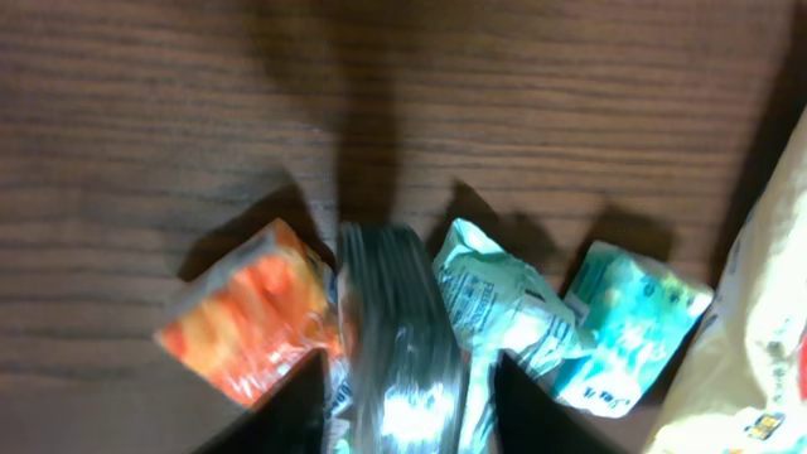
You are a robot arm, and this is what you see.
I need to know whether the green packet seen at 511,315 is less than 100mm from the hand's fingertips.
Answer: Yes
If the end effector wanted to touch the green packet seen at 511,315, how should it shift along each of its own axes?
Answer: 39mm to the right, 23mm down, 50mm forward
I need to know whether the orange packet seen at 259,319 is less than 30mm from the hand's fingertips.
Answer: No
